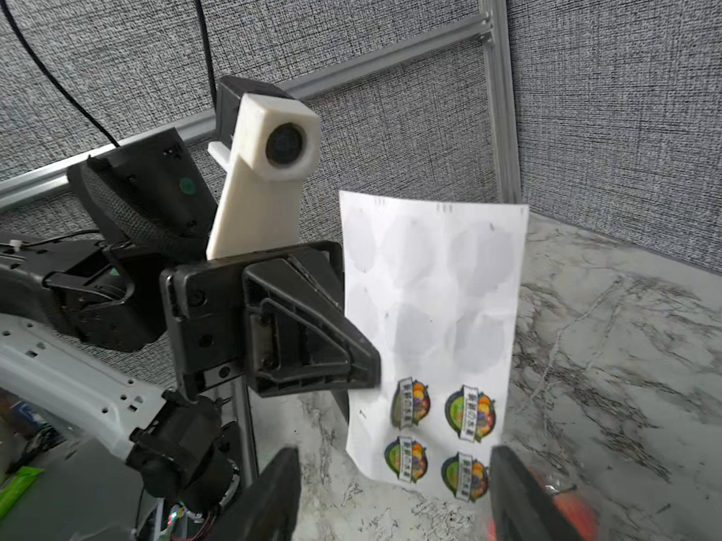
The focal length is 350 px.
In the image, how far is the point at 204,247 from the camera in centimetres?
23.5

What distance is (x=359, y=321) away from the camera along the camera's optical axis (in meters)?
0.150

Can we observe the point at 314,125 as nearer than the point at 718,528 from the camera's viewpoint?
Yes

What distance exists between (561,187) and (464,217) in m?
0.783

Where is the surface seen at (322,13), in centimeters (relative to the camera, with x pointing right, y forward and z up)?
(-6.6, 64.9, 43.8)

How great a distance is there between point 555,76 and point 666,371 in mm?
552

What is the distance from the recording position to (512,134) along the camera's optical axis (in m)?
0.827

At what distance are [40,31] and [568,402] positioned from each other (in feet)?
2.834

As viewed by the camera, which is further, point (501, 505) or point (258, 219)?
point (258, 219)

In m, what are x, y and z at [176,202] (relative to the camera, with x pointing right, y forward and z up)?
(-0.110, 0.226, 0.038)

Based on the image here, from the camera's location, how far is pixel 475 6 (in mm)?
729

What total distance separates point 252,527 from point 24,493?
33.23 inches

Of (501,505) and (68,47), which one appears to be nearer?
(501,505)

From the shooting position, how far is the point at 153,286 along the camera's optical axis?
0.261m

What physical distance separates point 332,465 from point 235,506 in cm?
44.8

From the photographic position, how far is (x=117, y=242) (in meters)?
0.248

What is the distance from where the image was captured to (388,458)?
5.87 inches

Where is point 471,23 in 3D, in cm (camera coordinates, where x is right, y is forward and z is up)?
(23.9, 72.4, 49.1)

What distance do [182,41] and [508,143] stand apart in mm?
696

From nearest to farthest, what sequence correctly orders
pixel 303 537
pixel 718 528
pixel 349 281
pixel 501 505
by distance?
pixel 501 505
pixel 349 281
pixel 718 528
pixel 303 537

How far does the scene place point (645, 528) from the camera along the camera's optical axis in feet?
0.993

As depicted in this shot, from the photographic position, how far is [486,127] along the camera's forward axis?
846mm

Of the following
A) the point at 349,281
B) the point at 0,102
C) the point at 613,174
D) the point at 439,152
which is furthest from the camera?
the point at 439,152
